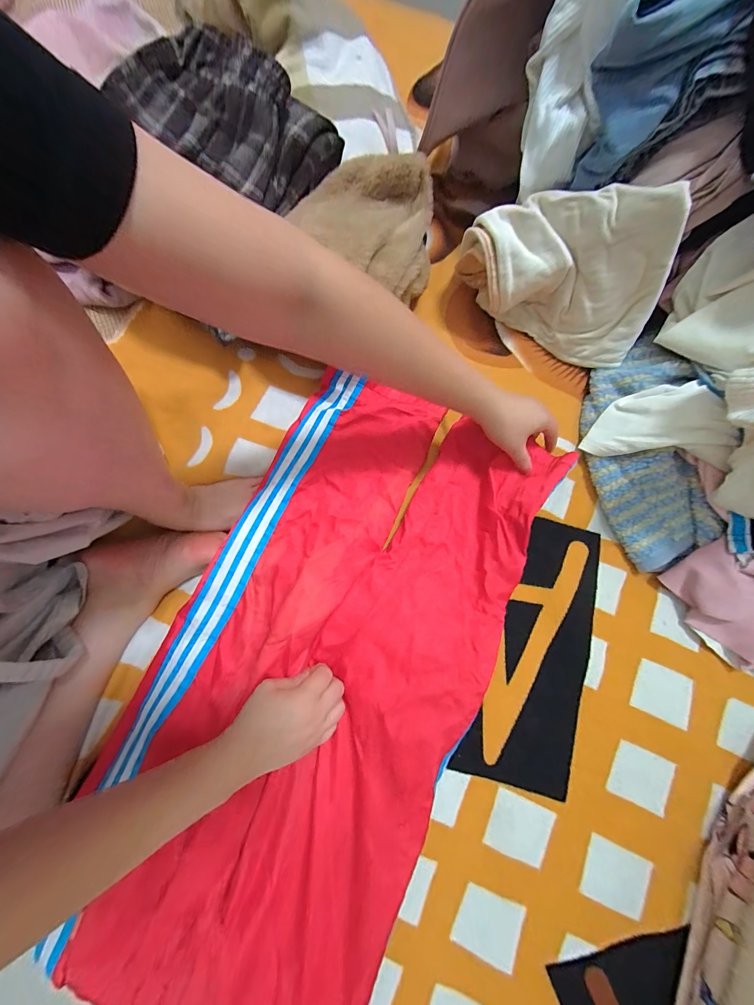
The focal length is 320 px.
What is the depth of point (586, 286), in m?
0.370
